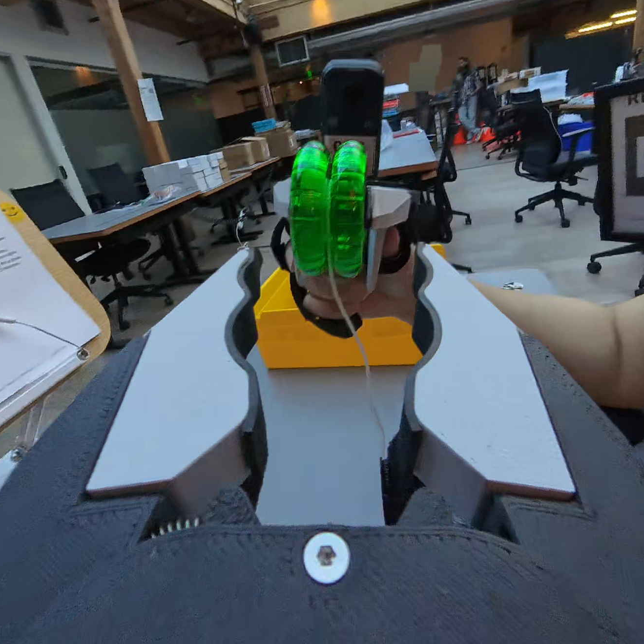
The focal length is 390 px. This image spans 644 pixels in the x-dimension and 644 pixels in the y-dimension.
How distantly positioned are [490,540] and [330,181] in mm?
126

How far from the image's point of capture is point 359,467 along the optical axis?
41.4 cm

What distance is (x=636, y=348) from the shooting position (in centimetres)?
33.3

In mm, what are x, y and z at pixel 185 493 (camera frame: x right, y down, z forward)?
(-22, 27, 68)

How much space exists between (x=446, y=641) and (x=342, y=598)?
0.040 ft

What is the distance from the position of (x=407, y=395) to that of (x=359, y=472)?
0.356 m

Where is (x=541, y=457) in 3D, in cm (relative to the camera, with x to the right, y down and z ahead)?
(3.7, 2.2, 6.7)

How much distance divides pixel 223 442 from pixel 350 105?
0.883 feet

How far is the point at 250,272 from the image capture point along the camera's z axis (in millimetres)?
121

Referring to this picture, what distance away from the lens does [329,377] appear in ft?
1.821

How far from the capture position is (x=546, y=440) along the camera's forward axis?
0.069m

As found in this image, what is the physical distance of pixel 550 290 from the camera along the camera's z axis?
63.4 cm

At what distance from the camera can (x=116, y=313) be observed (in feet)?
10.246

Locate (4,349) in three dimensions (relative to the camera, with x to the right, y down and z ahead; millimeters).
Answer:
(-304, 24, 397)

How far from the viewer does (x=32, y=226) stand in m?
0.462

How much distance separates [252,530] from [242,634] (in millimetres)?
11

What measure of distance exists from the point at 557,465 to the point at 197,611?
5.6 centimetres

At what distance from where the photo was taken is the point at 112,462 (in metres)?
0.070
